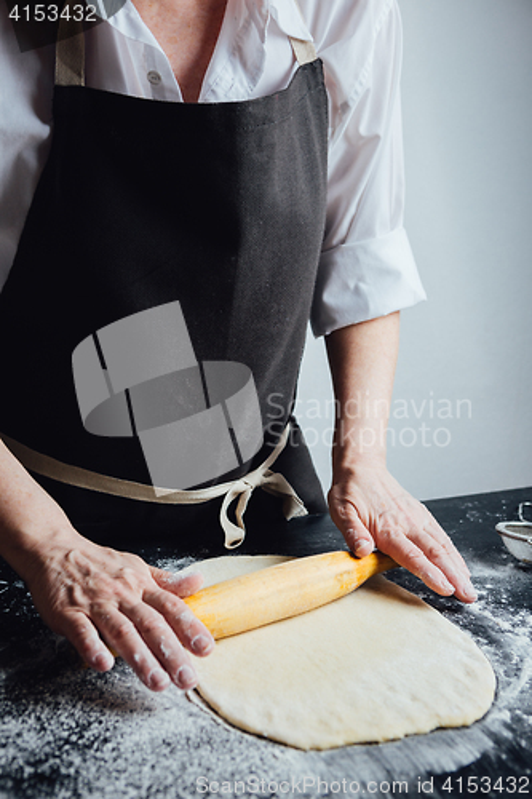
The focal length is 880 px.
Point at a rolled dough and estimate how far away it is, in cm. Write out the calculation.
Location: (345, 668)
Edge pixels: (195, 659), (492, 678)
Apparent span = sqrt((492 - 195)^2 + (678 - 659)^2) = 298 px
Actual span: about 27.0 cm
Depth = focal length * actual span / apparent span = 880 * 27.0 / 298 = 79.7 cm
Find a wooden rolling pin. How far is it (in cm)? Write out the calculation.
Location: (281, 590)
Edge pixels: (197, 616), (392, 560)
Apparent span = sqrt((392 - 197)^2 + (616 - 560)^2) = 203 px
Actual span: about 19.7 cm
Depth = focal length * actual span / apparent span = 880 * 19.7 / 203 = 85.4 cm
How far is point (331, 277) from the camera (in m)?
1.149
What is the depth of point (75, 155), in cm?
87.5
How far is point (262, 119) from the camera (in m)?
0.937
